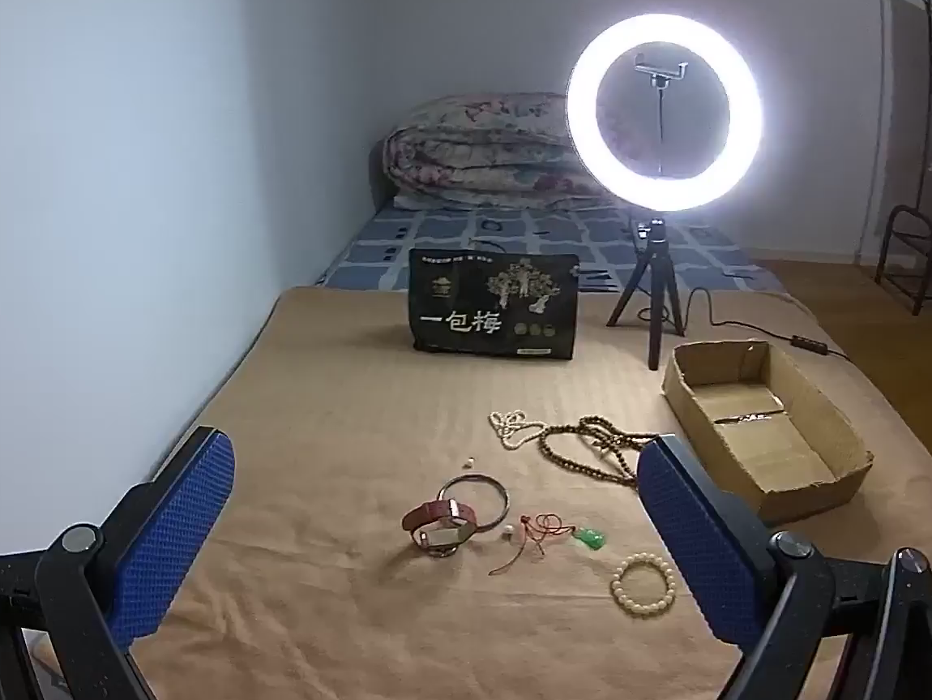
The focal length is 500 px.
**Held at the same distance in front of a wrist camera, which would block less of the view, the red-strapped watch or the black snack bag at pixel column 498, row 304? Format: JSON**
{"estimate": "the red-strapped watch"}

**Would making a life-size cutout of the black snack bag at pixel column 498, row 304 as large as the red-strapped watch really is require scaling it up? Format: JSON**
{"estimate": "no"}

